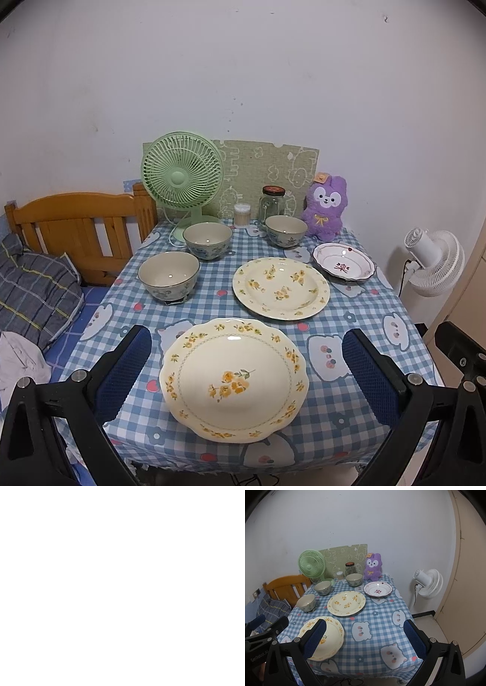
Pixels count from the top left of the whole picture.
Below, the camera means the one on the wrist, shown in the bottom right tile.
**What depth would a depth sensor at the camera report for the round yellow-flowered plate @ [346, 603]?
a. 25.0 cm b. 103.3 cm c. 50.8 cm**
c.

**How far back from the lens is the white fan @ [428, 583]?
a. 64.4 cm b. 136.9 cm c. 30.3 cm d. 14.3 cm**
a.

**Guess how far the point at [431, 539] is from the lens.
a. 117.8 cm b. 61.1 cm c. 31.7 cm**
b.

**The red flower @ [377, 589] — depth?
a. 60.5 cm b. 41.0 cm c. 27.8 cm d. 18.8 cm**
a.

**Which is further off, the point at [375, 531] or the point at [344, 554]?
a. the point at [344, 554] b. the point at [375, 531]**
a.

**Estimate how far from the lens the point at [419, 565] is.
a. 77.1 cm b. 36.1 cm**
a.

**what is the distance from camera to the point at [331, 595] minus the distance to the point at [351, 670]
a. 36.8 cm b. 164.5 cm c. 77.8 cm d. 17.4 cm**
a.

